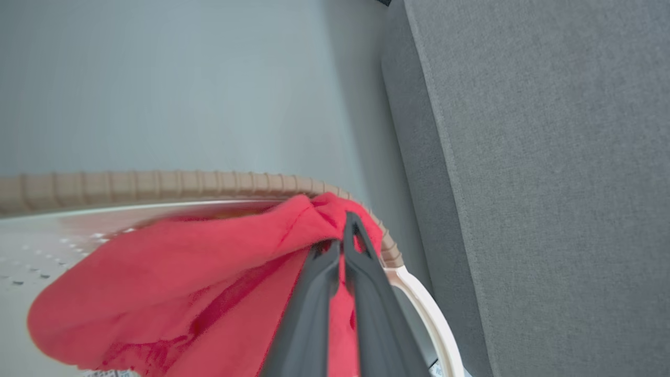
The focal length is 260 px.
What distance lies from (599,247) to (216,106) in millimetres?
368

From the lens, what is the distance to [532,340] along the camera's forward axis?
23.3 cm

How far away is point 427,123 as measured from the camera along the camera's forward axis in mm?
285

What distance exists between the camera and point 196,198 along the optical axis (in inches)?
4.17

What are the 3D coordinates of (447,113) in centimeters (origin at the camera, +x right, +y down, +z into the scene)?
(11.8, -9.0, 26.5)

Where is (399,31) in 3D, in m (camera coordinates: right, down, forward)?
(0.076, -0.196, 0.294)

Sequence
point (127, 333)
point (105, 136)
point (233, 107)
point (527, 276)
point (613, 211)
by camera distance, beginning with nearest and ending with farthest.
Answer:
1. point (127, 333)
2. point (613, 211)
3. point (105, 136)
4. point (527, 276)
5. point (233, 107)

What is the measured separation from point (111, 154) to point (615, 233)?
0.403 m

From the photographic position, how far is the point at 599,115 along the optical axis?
0.599ft

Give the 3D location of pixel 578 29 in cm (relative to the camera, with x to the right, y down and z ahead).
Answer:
(18.7, -13.1, 18.4)

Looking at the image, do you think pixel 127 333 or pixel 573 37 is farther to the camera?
pixel 573 37

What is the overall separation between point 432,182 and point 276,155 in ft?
0.604

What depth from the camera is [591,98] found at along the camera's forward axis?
0.184m

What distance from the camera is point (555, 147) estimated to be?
8.00 inches

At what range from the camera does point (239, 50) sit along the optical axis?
11.72 inches

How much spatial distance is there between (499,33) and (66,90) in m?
0.369

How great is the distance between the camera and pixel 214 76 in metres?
0.274

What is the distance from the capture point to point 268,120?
0.304 m

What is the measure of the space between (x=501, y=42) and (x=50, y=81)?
37.8 cm

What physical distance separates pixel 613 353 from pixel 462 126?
0.753 feet

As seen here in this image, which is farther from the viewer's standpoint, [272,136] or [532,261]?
[272,136]

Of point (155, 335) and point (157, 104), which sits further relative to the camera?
point (157, 104)

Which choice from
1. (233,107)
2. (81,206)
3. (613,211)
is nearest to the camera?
(81,206)
